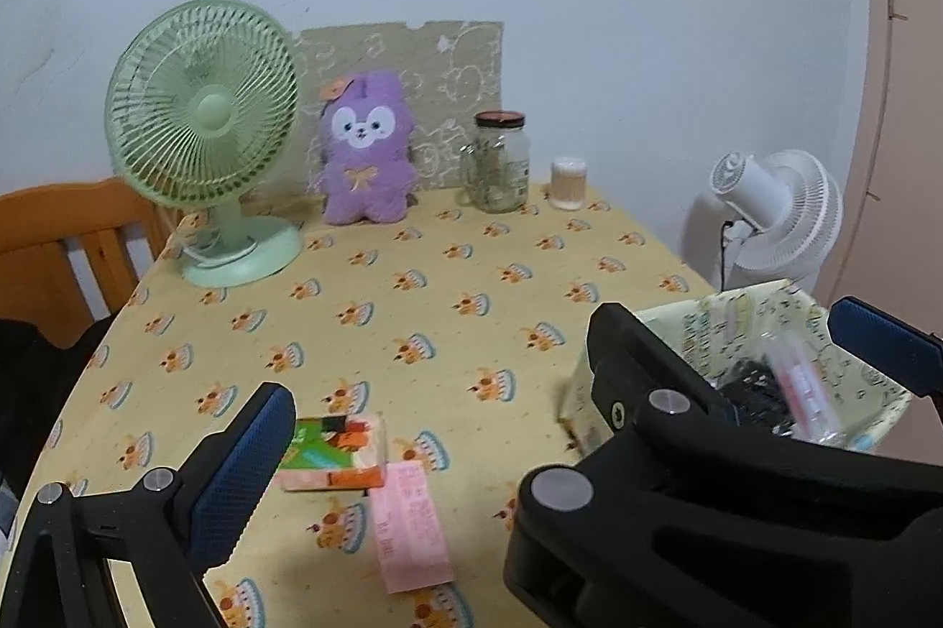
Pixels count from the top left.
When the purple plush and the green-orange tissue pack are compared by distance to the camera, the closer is the green-orange tissue pack.
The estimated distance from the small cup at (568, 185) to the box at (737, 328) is 40 cm.
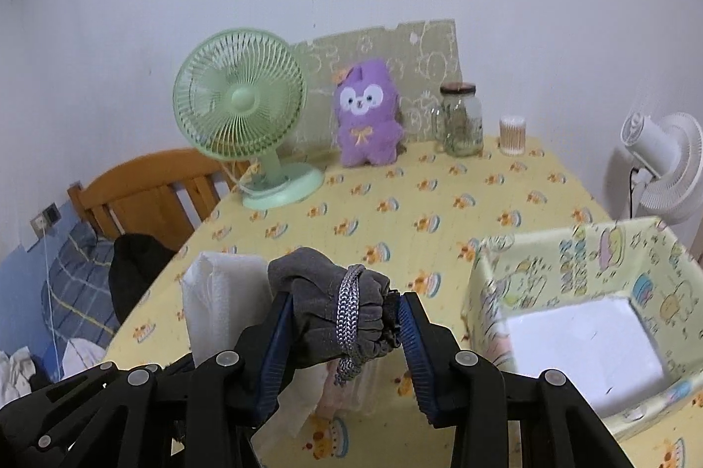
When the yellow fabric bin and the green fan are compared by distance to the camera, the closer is the yellow fabric bin.
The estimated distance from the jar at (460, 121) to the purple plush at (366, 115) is 18 cm.
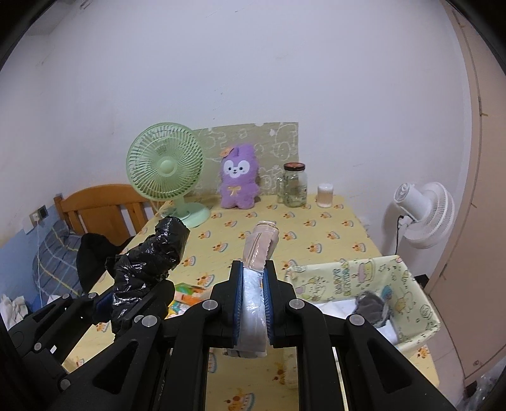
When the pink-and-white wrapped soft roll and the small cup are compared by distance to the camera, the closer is the pink-and-white wrapped soft roll.
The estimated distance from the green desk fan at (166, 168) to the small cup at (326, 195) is 50 cm.
